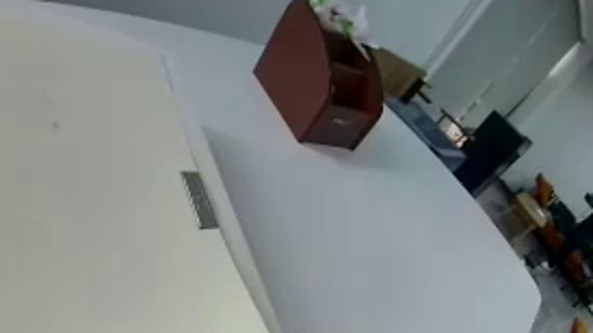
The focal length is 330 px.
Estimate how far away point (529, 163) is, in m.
4.05
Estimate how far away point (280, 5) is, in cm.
109.2
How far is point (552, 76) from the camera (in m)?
3.58
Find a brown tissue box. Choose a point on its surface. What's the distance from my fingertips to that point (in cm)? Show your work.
Where the fingertips would meet: at (283, 330), depth ≈ 11.0 cm
Brown tissue box: at (321, 74), depth ≈ 33.7 cm
Ahead = object depth − fingertip depth = 33.7 − 11.0 = 22.7 cm
Right of the fingertips ≈ 5.7 cm
Down from the fingertips ≈ -16.7 cm
Total distance = √(ahead² + right² + down²) = √(22.7² + 5.7² + (-16.7)²) = 28.8 cm
